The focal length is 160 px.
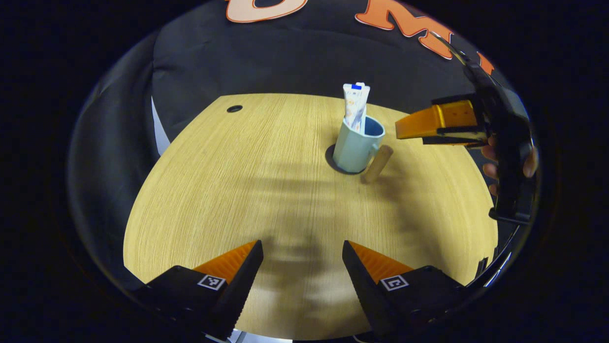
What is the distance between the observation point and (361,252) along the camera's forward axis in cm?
11.0

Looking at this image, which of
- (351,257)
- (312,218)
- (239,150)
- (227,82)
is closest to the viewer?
(351,257)

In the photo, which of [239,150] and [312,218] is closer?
[312,218]

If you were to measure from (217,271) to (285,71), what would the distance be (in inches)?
23.40

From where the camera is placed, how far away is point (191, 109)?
52.7 centimetres

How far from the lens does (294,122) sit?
16.11 inches

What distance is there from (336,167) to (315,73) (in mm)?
399

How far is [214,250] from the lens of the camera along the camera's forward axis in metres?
0.186

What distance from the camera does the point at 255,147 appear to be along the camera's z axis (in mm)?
342

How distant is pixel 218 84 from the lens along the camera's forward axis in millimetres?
459

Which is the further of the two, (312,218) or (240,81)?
(240,81)

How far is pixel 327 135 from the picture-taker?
37.7 centimetres

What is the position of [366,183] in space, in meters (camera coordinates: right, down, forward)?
(0.119, 0.025, 0.287)

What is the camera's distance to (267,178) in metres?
0.290

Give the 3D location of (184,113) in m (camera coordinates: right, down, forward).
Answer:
(-0.558, -0.318, 0.531)

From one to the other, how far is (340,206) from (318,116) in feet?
1.014

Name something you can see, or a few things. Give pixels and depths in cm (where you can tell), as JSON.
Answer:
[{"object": "wooden handle", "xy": [379, 162]}, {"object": "pale blue cup", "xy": [356, 146], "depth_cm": 24.2}, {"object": "dark round coaster", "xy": [330, 158], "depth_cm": 32.2}, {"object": "white toothpaste tube", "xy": [356, 105]}, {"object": "wooden desktop", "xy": [244, 183], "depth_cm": 28.0}]

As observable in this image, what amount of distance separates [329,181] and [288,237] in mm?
136
